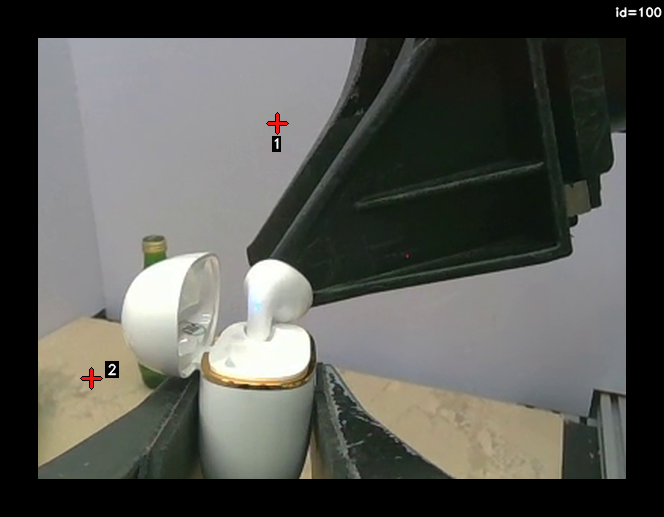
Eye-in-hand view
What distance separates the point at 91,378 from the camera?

Roughly 28.3 inches.

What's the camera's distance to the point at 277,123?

Roughly 29.4 inches.

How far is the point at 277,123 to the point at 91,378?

Roughly 15.7 inches.

